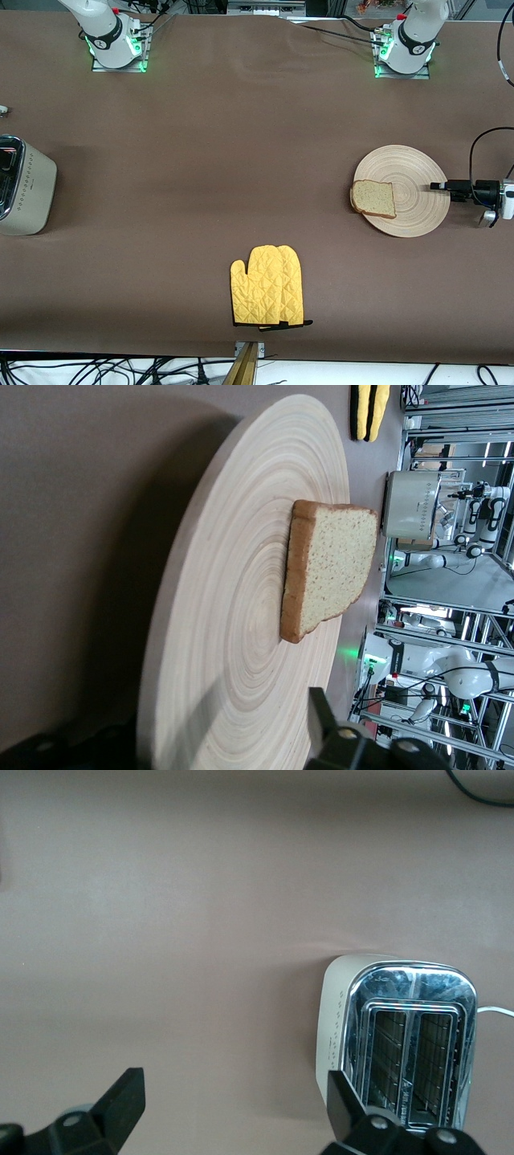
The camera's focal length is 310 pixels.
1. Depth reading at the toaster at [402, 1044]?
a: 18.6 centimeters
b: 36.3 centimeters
b: 36.3 centimeters
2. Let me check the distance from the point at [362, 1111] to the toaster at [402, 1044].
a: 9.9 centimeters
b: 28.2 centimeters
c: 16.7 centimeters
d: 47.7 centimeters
b: 28.2 centimeters
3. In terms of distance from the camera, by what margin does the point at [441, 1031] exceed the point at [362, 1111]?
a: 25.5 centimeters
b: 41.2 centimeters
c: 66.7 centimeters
a: 25.5 centimeters
